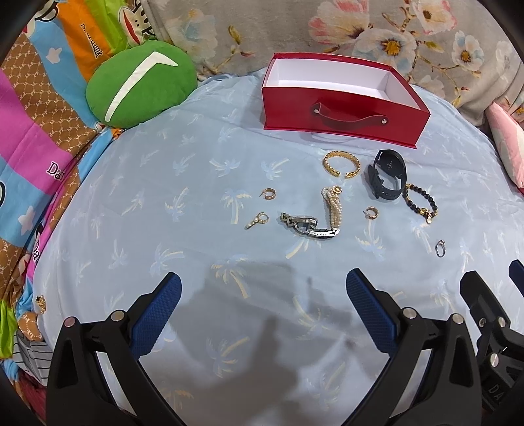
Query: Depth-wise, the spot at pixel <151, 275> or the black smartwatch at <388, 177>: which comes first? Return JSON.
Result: {"value": "spot at pixel <151, 275>"}
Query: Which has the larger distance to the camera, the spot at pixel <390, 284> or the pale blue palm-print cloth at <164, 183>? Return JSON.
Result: {"value": "pale blue palm-print cloth at <164, 183>"}
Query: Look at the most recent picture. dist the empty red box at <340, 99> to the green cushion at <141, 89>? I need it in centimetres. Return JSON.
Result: {"value_cm": 51.9}
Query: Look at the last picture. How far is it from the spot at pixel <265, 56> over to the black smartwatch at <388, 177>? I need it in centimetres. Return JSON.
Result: {"value_cm": 51.2}
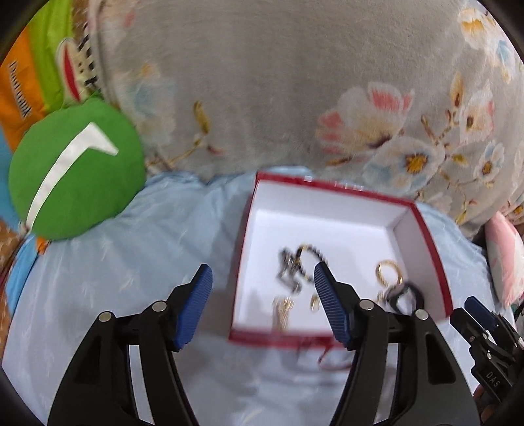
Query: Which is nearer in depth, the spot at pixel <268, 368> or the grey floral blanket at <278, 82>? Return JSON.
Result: {"value": "spot at pixel <268, 368>"}
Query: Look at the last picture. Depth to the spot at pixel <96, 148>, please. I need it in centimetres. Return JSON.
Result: {"value_cm": 28.9}
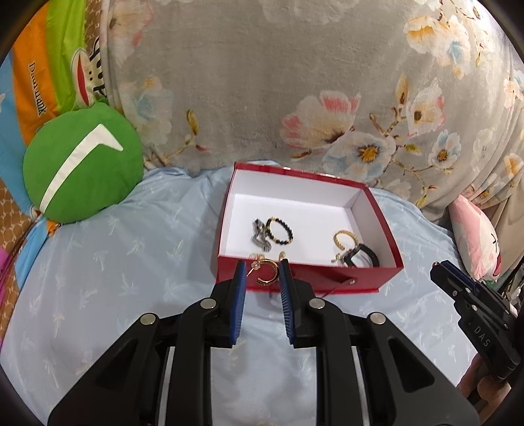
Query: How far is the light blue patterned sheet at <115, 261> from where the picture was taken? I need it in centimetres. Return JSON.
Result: {"value_cm": 29.5}
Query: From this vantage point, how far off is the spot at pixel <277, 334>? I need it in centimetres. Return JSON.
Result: {"value_cm": 26.4}
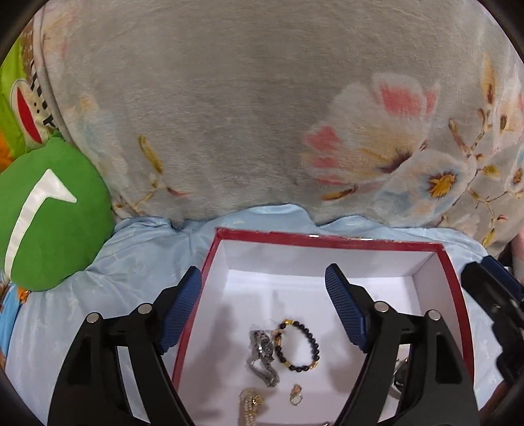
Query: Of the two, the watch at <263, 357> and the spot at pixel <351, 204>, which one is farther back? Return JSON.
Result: {"value": "spot at pixel <351, 204>"}
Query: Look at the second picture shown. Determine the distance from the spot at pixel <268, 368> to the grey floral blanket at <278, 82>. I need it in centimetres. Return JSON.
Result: {"value_cm": 41.7}
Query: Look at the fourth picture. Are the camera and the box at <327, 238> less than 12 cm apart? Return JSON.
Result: {"value": false}
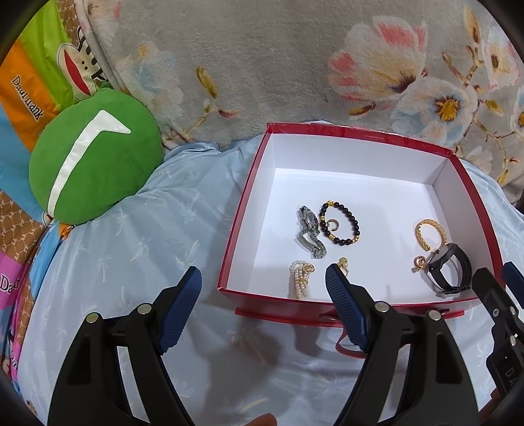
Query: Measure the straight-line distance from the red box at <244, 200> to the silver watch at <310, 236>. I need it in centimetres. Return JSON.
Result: {"value_cm": 10.8}
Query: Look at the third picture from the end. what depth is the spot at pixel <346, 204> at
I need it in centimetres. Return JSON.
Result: {"value_cm": 50.5}
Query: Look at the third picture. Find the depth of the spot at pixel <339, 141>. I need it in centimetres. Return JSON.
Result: {"value_cm": 47.8}
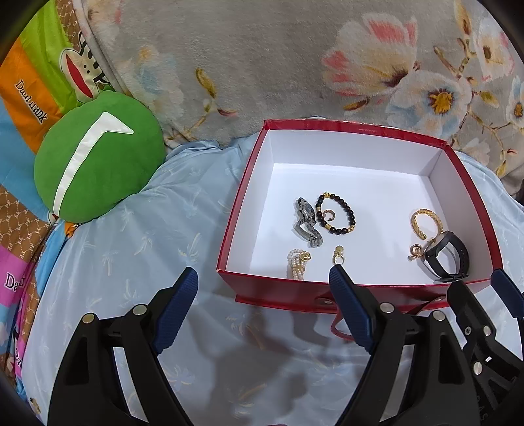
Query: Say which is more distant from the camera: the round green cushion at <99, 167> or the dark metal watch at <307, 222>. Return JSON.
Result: {"value": "round green cushion"}
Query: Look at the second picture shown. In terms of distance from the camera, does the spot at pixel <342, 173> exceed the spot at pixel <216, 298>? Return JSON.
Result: {"value": true}
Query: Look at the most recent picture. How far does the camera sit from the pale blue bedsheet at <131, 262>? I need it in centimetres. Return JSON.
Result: {"value_cm": 26.1}
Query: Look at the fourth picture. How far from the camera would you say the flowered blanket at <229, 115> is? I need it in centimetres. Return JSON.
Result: {"value_cm": 21.2}
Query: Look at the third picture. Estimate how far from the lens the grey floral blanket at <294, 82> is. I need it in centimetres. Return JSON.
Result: {"value_cm": 35.9}
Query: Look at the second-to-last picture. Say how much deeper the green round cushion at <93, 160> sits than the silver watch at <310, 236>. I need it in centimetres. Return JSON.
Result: {"value_cm": 4.2}
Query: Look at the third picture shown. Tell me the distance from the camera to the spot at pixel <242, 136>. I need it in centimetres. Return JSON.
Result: {"value_cm": 47.6}
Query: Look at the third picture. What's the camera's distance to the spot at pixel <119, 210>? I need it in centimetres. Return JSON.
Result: {"value_cm": 39.4}
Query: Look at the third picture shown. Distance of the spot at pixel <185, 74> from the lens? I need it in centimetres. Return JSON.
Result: {"value_cm": 34.0}
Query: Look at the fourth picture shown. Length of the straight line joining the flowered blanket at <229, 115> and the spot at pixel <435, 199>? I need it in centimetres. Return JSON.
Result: {"value_cm": 37.0}
